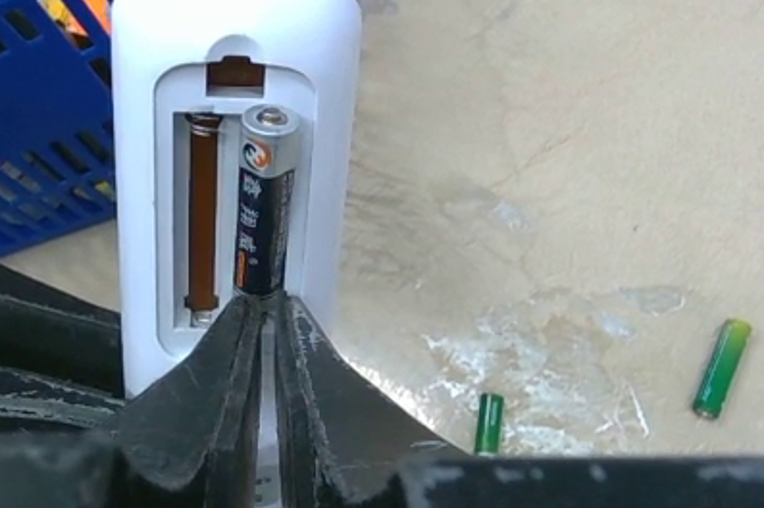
Along its longest axis, how long is the battery at <270, 141>? Answer in a sentence.

My estimate is 3.6 centimeters.

Give me the depth of the battery at <270, 141>. Tell me briefly.

Estimated at 13.1 centimeters.

